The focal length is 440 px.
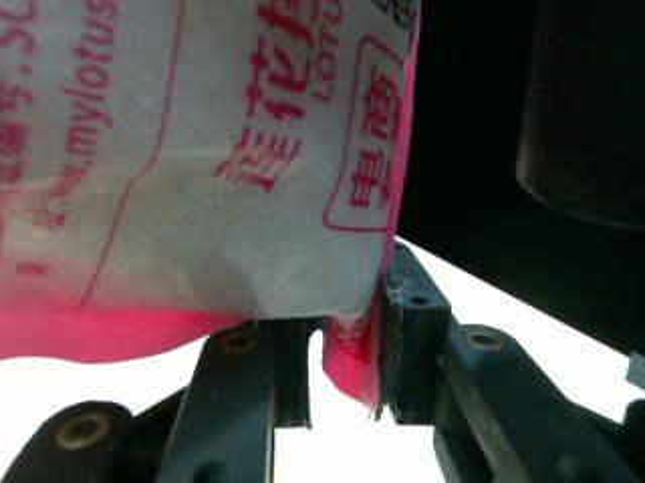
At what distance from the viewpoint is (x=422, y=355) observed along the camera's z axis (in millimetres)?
78

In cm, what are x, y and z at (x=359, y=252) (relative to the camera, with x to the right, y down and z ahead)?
(0.6, 0.2, 7.6)

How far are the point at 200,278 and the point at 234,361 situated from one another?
0.01 metres

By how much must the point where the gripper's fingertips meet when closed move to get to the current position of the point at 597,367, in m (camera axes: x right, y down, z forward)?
(0.168, 0.071, 0.166)

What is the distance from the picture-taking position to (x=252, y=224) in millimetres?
65

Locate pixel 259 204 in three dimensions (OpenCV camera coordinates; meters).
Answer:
(-0.009, -0.005, 0.064)

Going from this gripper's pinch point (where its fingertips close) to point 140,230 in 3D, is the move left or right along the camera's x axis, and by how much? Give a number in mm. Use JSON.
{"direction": "left", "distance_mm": 29}

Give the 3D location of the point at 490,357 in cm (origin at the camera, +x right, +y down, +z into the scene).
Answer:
(2.6, 1.8, 6.9)

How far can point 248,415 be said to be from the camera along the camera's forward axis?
0.184 ft

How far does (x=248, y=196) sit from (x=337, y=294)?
25 mm

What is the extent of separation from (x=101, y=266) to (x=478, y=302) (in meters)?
0.29

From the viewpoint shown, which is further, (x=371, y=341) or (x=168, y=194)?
(x=371, y=341)

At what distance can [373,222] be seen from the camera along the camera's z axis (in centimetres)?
7.6

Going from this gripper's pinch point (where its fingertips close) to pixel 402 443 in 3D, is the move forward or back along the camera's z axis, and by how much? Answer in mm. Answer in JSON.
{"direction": "forward", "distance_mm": 70}

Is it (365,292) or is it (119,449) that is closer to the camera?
(119,449)

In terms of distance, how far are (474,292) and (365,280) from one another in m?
0.26

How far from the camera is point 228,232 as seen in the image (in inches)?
2.52

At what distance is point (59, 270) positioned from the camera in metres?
0.06

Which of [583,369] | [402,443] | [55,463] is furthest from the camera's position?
[583,369]

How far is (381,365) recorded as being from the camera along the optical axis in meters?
0.08

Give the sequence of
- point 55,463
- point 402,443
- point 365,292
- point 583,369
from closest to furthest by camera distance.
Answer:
point 55,463 → point 365,292 → point 402,443 → point 583,369

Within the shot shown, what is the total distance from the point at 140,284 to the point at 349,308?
3.6 centimetres

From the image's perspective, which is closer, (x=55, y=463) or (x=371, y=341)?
(x=55, y=463)

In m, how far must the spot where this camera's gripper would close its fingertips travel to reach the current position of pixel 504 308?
0.24

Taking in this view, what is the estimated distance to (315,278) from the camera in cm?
7.3

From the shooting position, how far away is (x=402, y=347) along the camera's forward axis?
77mm
